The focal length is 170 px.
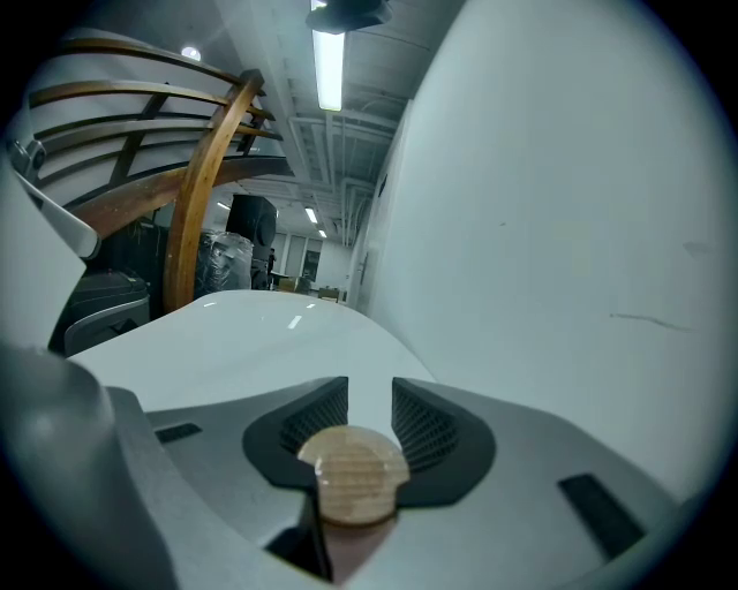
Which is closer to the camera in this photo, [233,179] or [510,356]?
[510,356]

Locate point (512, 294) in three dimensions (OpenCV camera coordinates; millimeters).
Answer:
(168, -5, 178)

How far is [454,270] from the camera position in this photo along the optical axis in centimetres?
30.3

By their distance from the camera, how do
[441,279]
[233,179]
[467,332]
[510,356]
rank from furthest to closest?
[233,179]
[441,279]
[467,332]
[510,356]

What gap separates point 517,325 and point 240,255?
1.572 m

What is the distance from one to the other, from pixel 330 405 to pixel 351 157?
194.1cm

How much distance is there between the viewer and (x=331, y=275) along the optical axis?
2935 mm

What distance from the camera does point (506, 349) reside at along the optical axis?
0.553 feet

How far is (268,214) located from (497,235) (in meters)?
2.129

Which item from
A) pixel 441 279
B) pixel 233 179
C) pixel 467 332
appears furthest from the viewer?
pixel 233 179

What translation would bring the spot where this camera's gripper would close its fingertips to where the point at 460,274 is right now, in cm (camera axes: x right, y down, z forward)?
(16.0, -9.4, 17.8)

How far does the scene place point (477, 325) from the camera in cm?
22.5

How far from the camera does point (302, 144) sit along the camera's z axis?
1305 mm

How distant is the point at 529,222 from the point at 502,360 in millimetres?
167

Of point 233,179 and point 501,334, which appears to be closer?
point 501,334

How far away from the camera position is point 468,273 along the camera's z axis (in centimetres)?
26.5

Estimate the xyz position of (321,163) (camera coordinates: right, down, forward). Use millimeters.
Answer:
(-527, -1399, 1509)

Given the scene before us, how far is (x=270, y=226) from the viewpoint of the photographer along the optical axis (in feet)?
5.857

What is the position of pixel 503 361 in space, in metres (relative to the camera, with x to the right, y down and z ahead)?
(0.152, 0.073, 0.169)

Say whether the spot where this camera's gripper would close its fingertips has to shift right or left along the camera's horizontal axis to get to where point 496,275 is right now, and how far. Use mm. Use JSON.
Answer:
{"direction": "right", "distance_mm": 174}

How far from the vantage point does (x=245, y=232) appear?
1485mm

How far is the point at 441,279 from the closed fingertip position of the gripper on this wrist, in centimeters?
29.2

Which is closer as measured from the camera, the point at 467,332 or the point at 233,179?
the point at 467,332

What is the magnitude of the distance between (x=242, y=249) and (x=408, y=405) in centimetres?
156.2

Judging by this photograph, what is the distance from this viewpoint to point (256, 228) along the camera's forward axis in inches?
60.34
